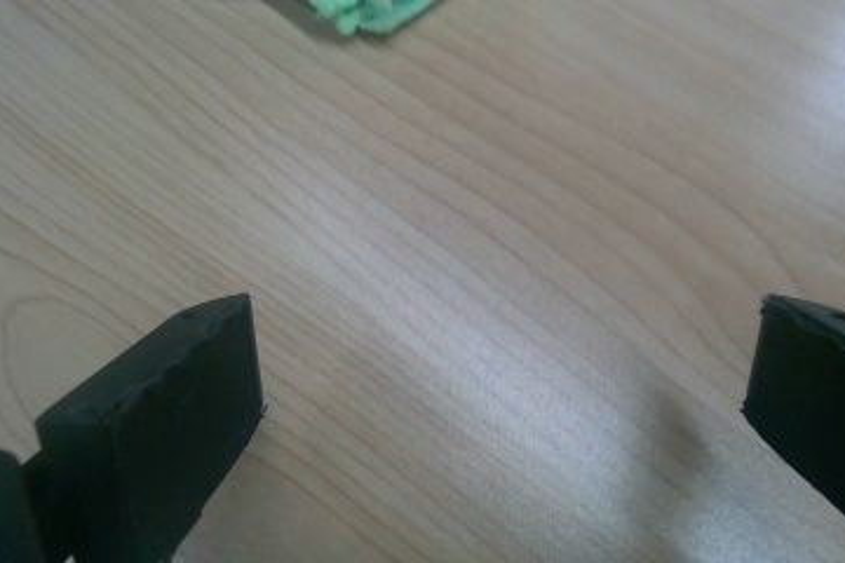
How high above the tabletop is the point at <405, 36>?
0.0 centimetres.

